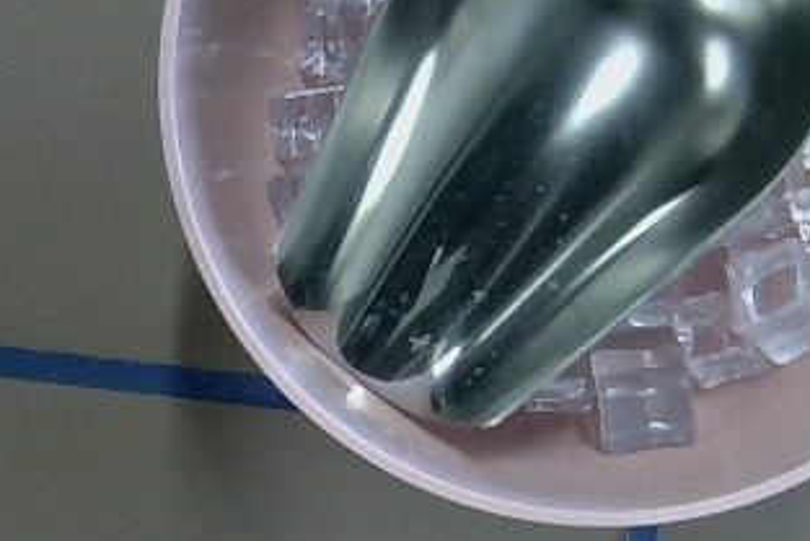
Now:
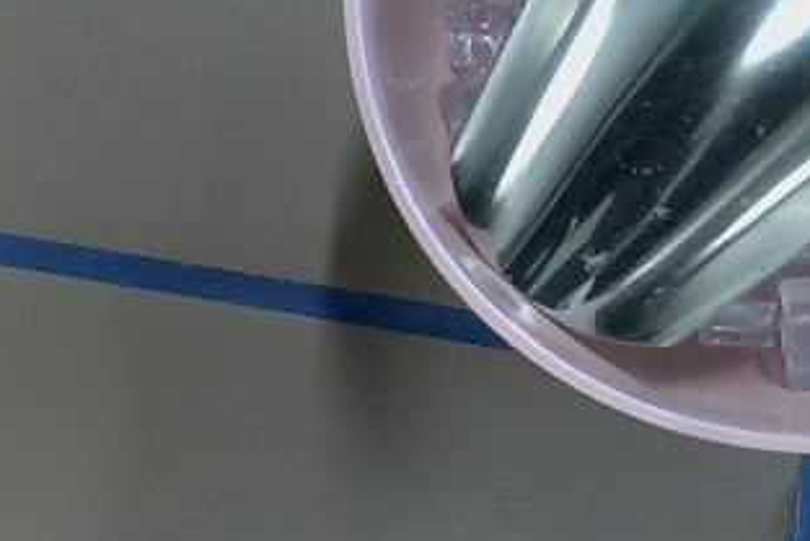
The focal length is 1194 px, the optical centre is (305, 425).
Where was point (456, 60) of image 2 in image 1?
[282, 154]
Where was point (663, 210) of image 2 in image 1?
[483, 293]
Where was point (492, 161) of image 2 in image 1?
[319, 257]
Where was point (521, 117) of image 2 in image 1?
[342, 215]
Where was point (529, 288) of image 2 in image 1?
[361, 373]
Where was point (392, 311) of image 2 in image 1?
[240, 386]
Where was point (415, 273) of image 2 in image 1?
hidden
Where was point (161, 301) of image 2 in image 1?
[15, 387]
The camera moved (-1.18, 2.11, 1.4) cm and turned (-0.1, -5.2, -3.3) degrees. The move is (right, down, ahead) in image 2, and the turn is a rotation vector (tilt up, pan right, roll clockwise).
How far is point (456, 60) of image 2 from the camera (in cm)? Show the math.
Same point in image 1: (282, 154)
Lens distortion: small
Without the rotation = (282, 154) rotated by (0.1, 5.2, 3.3) degrees = (406, 153)
Parallax in y = 153 - 60 = 93 px
Pixels from centre = 153 - 425 = -272 px
Depth = (focal length * move down - pixels from centre * move ahead) / parallax = (1194 * 2.11 - (-272) * 1.4) / 93 = (2519.34 - (-380.8)) / 93 = 2900.14 / 93 = 31.2 cm
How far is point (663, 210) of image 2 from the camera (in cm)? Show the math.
Same point in image 1: (483, 293)
Lens distortion: small
Without the rotation = (483, 293) rotated by (0.1, 5.2, 3.3) degrees = (603, 302)
Parallax in y = 302 - 210 = 92 px
Pixels from centre = 302 - 425 = -123 px
Depth = (focal length * move down - pixels from centre * move ahead) / parallax = (1194 * 2.11 - (-123) * 1.4) / 92 = (2519.34 - (-172.2)) / 92 = 2691.54 / 92 = 29.3 cm
